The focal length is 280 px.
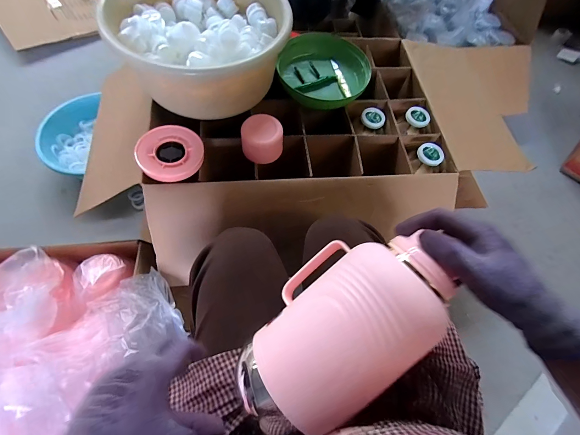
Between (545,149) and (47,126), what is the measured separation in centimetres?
176.4

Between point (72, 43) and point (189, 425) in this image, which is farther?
point (72, 43)

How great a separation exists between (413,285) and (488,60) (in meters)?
1.317

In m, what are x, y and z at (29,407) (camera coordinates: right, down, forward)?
(-0.391, 0.286, 0.424)

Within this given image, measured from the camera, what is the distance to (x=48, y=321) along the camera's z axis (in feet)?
1.749

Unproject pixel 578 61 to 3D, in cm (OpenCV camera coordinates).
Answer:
(130.4, -70.8, 127.5)

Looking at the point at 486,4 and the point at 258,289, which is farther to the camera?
the point at 486,4

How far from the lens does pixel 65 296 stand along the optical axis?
0.589m

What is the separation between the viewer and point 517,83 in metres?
1.073

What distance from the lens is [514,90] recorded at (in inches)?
43.03

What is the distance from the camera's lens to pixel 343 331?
265mm

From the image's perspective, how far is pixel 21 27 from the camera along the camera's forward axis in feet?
4.004

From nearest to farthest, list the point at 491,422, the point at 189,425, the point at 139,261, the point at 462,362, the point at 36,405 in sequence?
the point at 189,425 → the point at 462,362 → the point at 36,405 → the point at 139,261 → the point at 491,422

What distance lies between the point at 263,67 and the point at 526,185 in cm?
110.8

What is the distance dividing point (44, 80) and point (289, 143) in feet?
4.516

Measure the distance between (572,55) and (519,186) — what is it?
2.490 feet

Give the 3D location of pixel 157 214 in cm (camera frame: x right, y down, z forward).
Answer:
(-26.4, -0.5, 56.1)

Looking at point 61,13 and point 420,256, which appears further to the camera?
point 61,13

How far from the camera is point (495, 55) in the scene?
110.9 cm

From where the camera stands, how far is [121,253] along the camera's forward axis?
2.018 feet

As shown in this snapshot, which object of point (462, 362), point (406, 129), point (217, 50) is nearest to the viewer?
point (462, 362)

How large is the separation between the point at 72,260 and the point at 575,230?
5.122 feet

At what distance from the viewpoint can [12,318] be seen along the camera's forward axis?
48.2 centimetres
